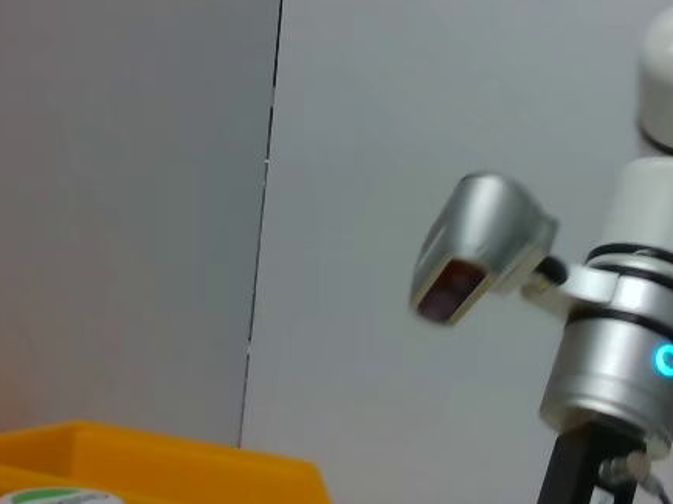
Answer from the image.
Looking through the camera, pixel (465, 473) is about 864 mm away.
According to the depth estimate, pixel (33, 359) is 648 mm from the camera.
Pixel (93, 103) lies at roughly 684 mm from the camera.
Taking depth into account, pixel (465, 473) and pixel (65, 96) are 482 mm apart.
